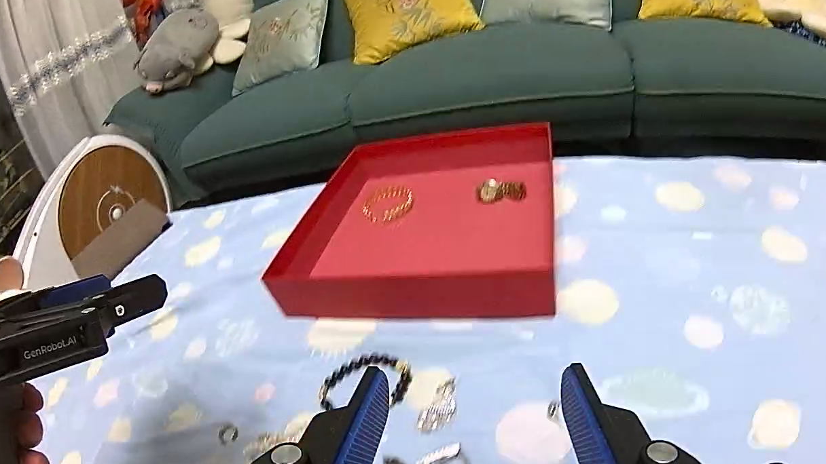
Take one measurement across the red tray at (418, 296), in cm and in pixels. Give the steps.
Real size ≈ 24.8 cm
Opposite edges: (297, 224), (554, 220)
Size in the image = √((554 - 297)² + (224 - 220)²) = 257 px
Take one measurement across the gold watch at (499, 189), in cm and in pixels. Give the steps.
Real size ≈ 5.0 cm
Opposite edges: (477, 192), (526, 187)
Size in the image = √((526 - 477)² + (192 - 187)²) = 49 px
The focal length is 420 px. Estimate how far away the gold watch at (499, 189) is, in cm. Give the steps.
Depth = focal length · real size / size in the image = 420 · 5.0 / 49 = 42.9 cm
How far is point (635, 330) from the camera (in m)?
0.274
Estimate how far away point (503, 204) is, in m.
0.420
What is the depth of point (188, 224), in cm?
56.2
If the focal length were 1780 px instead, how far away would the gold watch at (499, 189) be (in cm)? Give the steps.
Depth = focal length · real size / size in the image = 1780 · 5.0 / 49 = 181.6 cm
